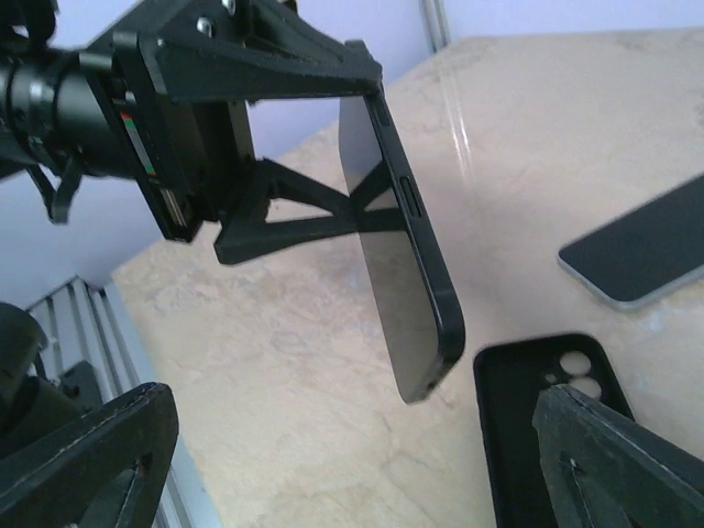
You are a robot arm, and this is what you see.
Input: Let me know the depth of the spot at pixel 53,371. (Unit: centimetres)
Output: 44.5 centimetres
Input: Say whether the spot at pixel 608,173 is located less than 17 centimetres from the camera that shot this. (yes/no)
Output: no
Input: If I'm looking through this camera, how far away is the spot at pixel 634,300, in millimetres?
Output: 266 millimetres
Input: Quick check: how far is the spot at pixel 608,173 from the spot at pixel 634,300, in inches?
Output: 6.1 inches
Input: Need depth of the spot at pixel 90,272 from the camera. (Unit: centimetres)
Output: 60.5 centimetres
